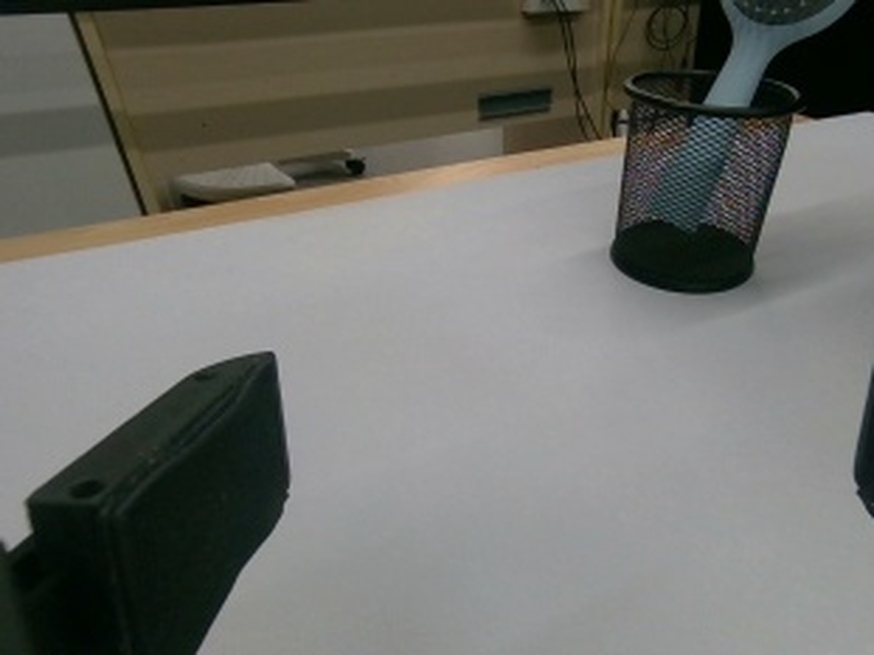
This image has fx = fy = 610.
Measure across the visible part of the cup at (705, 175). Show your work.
True size ≈ 12.0 cm
Endpoints: (695, 289), (714, 74)
Apparent size = sqrt((714 - 695)^2 + (289 - 74)^2) = 216 px
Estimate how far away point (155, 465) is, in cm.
6.2
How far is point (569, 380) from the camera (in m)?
0.27
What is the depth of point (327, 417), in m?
0.25
